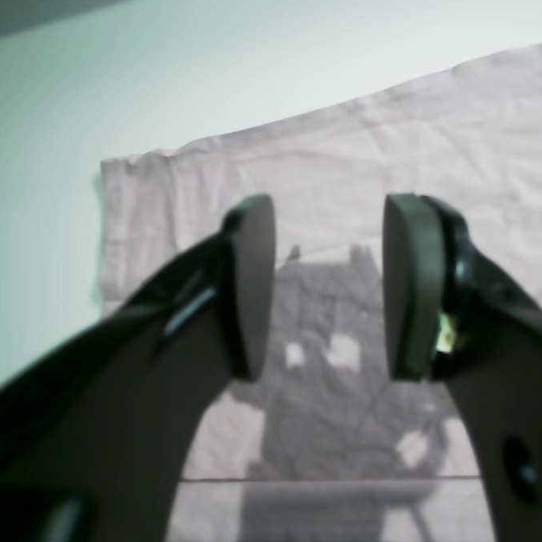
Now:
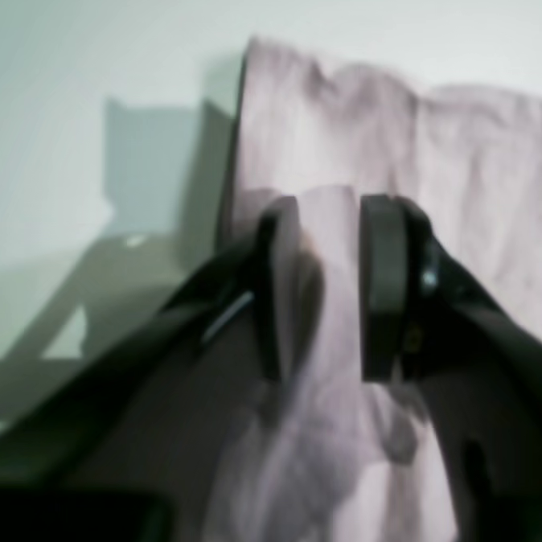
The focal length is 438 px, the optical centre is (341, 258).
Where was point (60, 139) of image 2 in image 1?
[54, 202]
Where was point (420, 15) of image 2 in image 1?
[181, 99]
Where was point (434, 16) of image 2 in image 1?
[187, 97]
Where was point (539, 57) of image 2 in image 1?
[234, 95]
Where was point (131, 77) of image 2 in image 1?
[76, 169]
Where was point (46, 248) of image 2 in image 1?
[54, 244]
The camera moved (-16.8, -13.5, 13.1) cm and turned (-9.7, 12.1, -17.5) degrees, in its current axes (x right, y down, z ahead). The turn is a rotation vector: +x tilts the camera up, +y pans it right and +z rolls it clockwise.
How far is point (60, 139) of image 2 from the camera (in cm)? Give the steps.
In image 1: (54, 202)
Lens distortion: small
Corrected for the turn = (54, 202) rotated by (9.7, -12.1, 17.5) degrees = (-72, -17)
Shift in y = -17 - 139 = -156 px
Pixels from centre = -17 - 258 = -275 px
Depth = (focal length * move down - pixels from centre * move ahead) / shift = (438 * (-13.5) - (-275) * 13.1) / (-156) = (-5913 - (-3602.5)) / (-156) = -2310.5 / (-156) = 14.8 cm
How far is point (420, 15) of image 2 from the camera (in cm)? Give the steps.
In image 1: (181, 99)
Lens distortion: small
Corrected for the turn = (181, 99) rotated by (9.7, -12.1, 17.5) degrees = (127, -79)
Shift in x = 127 - 420 = -293 px
Pixels from centre = 127 - 341 = -214 px
Depth = (focal length * move right - pixels from centre * move ahead) / shift = (438 * (-16.8) - (-214) * 13.1) / (-293) = (-7358.4 - (-2803.4)) / (-293) = -4555 / (-293) = 15.5 cm
